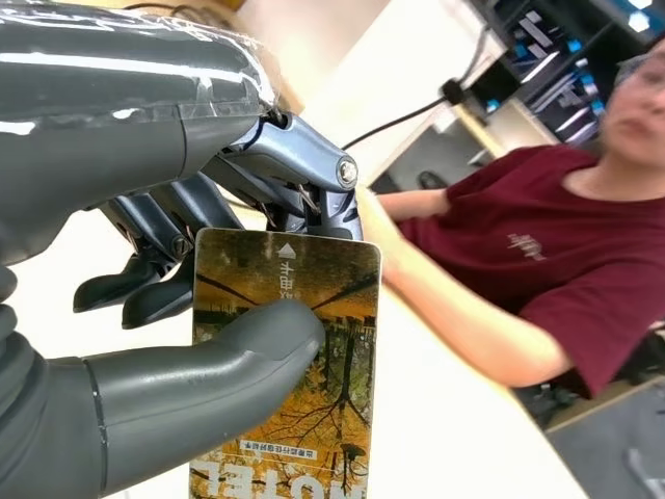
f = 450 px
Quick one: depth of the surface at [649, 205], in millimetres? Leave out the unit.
634
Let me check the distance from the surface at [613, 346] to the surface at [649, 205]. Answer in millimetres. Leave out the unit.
217
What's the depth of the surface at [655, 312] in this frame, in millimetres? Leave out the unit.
578
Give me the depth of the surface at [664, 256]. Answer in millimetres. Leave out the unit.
603
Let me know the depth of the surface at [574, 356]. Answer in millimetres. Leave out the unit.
550
